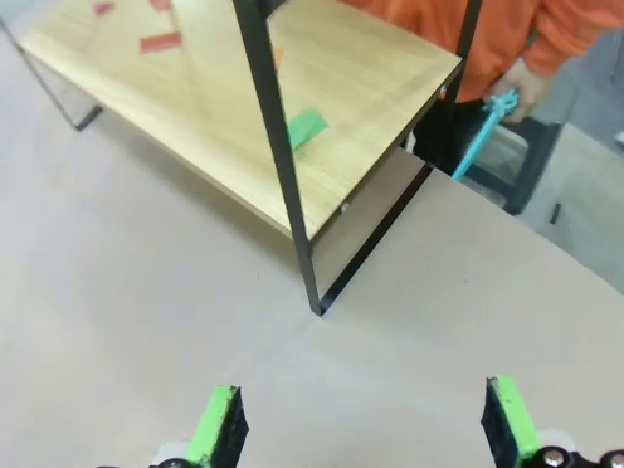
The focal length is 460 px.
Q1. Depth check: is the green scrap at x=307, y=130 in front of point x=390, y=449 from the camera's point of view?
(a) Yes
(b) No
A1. (a)

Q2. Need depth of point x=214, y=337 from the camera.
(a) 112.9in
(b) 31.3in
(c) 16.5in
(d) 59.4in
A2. (c)

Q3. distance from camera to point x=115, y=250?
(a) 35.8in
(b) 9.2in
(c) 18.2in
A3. (c)

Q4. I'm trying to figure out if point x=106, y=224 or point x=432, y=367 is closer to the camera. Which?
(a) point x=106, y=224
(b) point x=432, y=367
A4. (b)

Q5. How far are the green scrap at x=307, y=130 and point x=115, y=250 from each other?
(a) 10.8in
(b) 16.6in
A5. (a)

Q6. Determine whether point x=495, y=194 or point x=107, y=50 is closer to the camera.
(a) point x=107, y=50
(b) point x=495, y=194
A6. (a)

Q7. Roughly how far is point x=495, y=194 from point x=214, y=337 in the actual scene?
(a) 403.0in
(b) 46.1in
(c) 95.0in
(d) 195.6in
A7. (b)

